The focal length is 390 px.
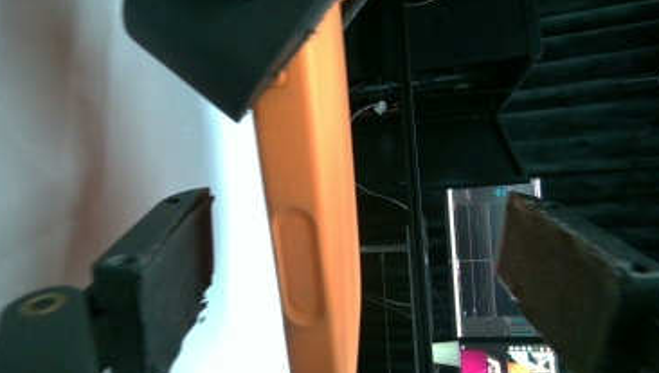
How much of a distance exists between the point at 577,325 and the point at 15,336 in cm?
9.2

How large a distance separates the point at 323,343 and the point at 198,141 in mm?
125

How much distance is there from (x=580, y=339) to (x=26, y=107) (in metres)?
0.140

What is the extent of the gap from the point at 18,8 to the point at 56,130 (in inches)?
1.30

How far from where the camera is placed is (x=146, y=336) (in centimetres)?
6.4

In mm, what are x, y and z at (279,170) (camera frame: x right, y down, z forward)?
(-8, -3, 60)

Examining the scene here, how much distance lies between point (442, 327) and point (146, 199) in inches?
57.91

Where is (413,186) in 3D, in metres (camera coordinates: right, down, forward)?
(0.234, 0.000, 1.112)

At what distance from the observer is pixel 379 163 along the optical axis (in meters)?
1.579

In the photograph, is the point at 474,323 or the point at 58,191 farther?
the point at 474,323

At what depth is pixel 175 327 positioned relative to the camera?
75mm

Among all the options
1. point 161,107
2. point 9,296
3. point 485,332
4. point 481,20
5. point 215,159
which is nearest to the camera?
point 9,296

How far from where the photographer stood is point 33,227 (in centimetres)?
10.1

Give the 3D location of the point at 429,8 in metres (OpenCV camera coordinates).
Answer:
(0.321, -0.575, 1.260)

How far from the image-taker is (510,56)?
3.922 feet

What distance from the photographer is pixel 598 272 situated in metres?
0.071

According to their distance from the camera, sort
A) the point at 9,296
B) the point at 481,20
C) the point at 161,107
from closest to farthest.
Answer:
the point at 9,296
the point at 161,107
the point at 481,20

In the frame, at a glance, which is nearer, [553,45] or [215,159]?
[215,159]

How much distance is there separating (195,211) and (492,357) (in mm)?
1464

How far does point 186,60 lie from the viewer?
5.7 cm

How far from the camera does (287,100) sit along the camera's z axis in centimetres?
5.6

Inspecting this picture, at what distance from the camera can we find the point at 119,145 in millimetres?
132

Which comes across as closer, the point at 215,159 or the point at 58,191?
the point at 58,191
